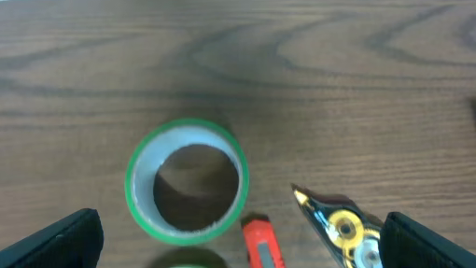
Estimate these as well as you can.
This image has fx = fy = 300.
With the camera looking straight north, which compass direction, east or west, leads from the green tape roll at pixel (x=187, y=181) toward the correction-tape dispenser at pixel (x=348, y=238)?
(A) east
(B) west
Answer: A
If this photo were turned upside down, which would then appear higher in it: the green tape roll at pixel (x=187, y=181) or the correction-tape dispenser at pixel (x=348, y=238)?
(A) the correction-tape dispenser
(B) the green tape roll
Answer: A
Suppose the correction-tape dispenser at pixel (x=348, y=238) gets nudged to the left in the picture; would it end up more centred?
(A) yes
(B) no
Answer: A
